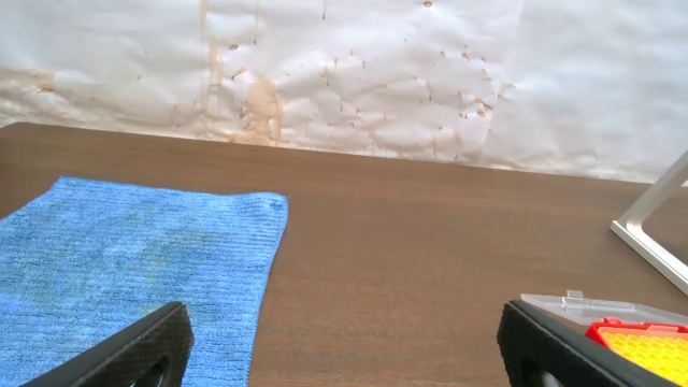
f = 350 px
Question: Sideways, where's the cloth @ (115, 248) compared to the fingertips (inches)? Answer in a sentence.
Answer: Lining my fingers up with the cloth @ (115, 248) takes a sideways move of 9.4 inches to the left.

Question: What is the forward (approach-axis) distance from the jaw tips to the cloth @ (115, 248) (inches)? Answer in a sentence.
Answer: Along where the gripper points, the separation between its tips and the cloth @ (115, 248) is 8.0 inches.

